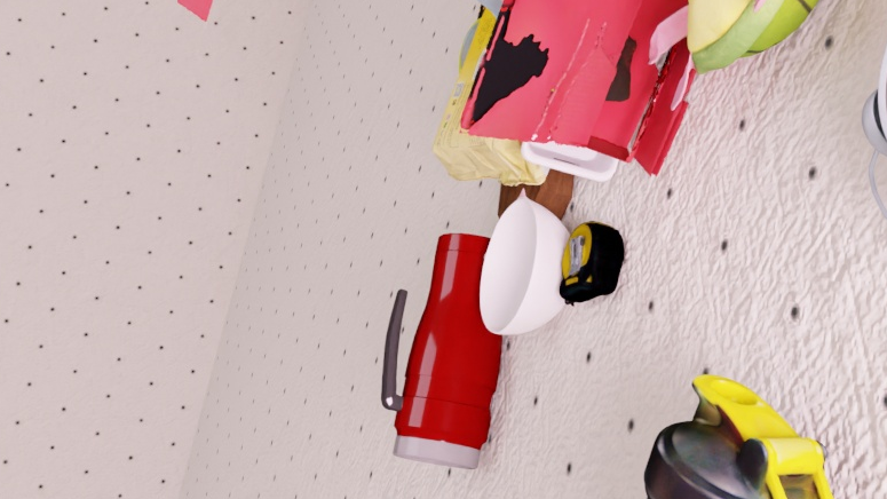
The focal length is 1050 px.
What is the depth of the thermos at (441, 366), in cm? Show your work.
Opposite edges: (457, 233), (429, 463)
Physical span across the line of sight ≈ 21.1 cm
Span in the image = sqrt((457 - 429)^2 + (463 - 233)^2) = 232 px
Distance from the camera = focal length * physical span / span in the image = 1050 * 21.1 / 232 = 95.5 cm
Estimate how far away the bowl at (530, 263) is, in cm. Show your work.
Opposite edges: (522, 192), (514, 335)
Physical span across the line of sight ≈ 12.2 cm
Span in the image = sqrt((522 - 514)^2 + (335 - 192)^2) = 143 px
Distance from the camera = focal length * physical span / span in the image = 1050 * 12.2 / 143 = 89.6 cm
